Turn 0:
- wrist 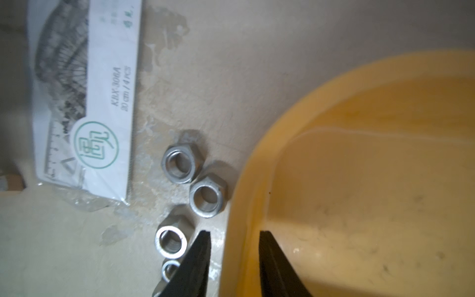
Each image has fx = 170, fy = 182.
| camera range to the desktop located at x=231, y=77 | 10.9 cm |
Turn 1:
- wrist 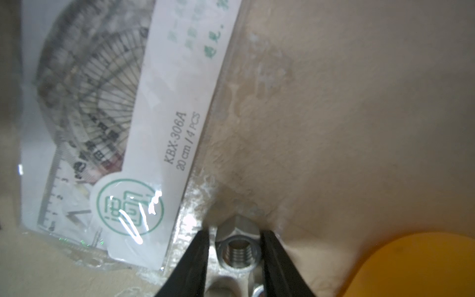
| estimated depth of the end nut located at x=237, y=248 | 9.0 cm |
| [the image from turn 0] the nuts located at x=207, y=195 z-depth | 11.9 cm |
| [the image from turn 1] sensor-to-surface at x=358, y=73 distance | 7.7 cm |
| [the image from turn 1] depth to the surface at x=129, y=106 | 7.4 cm |
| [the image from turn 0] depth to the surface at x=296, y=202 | 11.2 cm |
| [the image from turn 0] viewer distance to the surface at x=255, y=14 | 10.3 cm |
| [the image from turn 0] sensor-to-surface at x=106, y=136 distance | 11.9 cm |
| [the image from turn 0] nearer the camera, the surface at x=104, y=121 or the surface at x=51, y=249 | the surface at x=104, y=121 |
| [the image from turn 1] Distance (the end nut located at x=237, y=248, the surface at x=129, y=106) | 8.5 cm |
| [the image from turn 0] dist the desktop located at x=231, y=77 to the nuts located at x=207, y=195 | 7.7 cm |
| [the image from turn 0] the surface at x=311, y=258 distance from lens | 11.6 cm |
